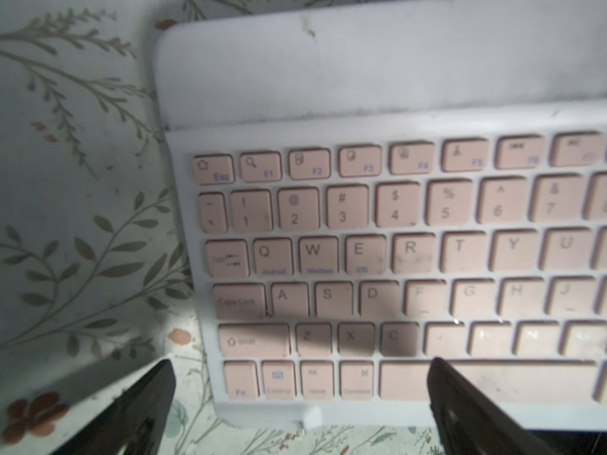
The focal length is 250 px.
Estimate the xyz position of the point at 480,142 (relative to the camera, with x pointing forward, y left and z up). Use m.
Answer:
(0.083, -0.057, 0.026)

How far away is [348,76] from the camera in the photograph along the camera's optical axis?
8.1cm

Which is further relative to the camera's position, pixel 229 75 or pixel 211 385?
pixel 211 385

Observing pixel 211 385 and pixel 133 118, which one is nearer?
pixel 133 118

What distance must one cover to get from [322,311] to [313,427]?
2.16 inches

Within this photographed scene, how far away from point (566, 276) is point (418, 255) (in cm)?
5.2

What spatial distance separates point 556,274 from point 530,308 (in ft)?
0.046

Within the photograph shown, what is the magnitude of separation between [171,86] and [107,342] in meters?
0.087

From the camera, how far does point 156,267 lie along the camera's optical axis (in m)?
0.096

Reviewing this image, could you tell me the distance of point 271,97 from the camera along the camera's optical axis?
8.2 cm

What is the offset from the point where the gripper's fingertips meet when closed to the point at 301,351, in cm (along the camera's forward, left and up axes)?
(1.0, 0.0, 0.3)

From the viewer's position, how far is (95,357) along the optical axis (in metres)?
0.090

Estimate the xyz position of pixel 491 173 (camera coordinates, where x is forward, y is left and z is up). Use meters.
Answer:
(0.085, -0.062, 0.017)

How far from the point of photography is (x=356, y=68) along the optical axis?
0.265 ft

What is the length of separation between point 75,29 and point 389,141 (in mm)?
100

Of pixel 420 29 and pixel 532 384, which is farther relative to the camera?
pixel 532 384

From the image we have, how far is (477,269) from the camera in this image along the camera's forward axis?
0.306 ft

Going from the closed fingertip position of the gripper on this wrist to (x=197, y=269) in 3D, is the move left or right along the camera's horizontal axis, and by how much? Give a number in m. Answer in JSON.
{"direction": "left", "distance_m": 0.039}

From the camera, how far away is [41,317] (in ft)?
0.265

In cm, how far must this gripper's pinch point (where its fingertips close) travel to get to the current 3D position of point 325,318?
2.0

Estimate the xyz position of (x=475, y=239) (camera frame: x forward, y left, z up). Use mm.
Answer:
(91, -60, -4)

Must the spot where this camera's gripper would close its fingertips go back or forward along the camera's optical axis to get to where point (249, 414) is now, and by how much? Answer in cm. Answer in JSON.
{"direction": "forward", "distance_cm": 2.0}

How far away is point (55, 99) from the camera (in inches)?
2.91

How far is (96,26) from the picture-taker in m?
0.076

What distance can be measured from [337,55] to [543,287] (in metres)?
0.104
